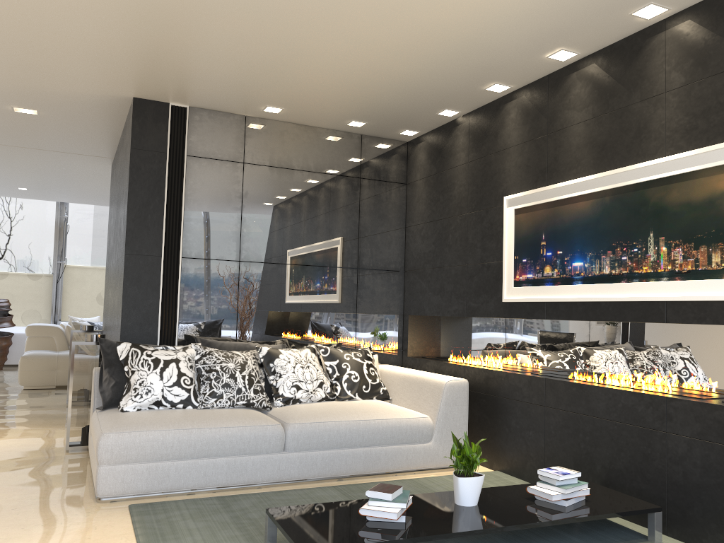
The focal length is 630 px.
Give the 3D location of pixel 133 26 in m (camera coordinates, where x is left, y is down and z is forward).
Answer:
(1.42, -1.52, 3.89)

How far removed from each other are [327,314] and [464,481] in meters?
2.85

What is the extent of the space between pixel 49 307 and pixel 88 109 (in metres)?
7.64

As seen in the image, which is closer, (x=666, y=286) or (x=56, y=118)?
(x=666, y=286)

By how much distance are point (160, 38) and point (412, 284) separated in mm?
3142

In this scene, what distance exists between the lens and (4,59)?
449 cm

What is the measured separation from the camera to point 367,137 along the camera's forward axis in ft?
20.0

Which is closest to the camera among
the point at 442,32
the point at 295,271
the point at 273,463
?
the point at 442,32

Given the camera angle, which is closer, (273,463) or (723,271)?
(723,271)

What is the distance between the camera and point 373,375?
5.28 meters

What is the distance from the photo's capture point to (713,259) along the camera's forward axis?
3.23m

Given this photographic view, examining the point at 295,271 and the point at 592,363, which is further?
the point at 295,271

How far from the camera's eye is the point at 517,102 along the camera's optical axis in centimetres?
476

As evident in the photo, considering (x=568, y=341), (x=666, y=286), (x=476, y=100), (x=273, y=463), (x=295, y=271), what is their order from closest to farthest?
(x=666, y=286) → (x=273, y=463) → (x=568, y=341) → (x=476, y=100) → (x=295, y=271)

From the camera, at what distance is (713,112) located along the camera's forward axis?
328 cm

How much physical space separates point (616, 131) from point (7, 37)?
13.0ft

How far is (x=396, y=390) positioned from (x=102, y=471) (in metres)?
2.46

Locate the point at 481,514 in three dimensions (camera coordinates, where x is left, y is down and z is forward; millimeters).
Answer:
(-588, 1200, 3097)

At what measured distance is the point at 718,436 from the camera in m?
3.16

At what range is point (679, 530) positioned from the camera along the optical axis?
333cm

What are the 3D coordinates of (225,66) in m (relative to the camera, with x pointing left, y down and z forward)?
(0.98, -1.47, 4.50)

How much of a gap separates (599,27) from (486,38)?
662mm

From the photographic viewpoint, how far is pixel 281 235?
5690mm
